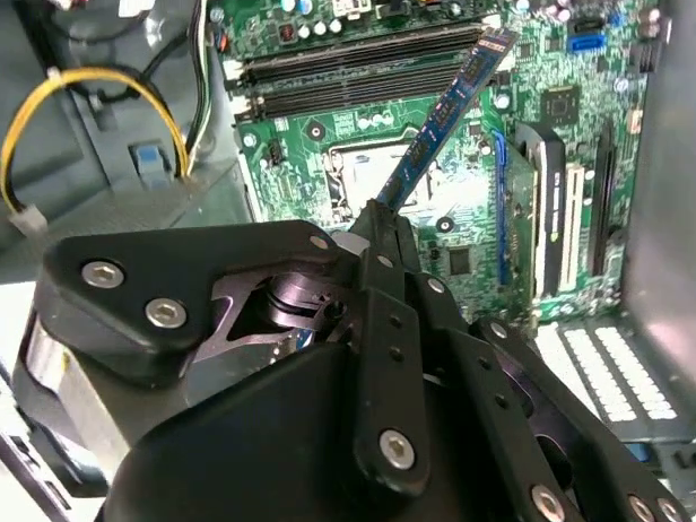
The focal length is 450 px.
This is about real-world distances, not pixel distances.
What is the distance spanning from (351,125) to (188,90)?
10.8cm

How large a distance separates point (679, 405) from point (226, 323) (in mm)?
275

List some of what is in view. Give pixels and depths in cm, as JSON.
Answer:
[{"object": "ram stick", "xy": [437, 127], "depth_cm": 17.8}]

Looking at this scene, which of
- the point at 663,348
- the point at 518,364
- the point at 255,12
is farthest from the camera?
the point at 663,348

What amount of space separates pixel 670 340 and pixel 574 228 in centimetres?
8.7

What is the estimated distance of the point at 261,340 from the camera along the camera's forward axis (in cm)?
11.1

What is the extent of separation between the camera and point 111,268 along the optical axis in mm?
76

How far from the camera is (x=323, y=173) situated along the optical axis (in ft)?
0.97

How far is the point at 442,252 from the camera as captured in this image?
317mm

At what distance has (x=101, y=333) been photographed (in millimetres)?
69

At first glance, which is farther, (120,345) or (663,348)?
(663,348)

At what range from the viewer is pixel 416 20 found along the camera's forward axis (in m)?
0.25

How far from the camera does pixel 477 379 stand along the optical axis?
9.0cm

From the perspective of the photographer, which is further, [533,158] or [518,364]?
[533,158]

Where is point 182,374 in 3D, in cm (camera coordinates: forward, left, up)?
(7.6, 2.8, -1.9)

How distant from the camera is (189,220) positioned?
230 millimetres

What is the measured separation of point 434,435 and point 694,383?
250mm

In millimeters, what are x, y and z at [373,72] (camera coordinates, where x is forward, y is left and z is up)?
(260, -15, 110)
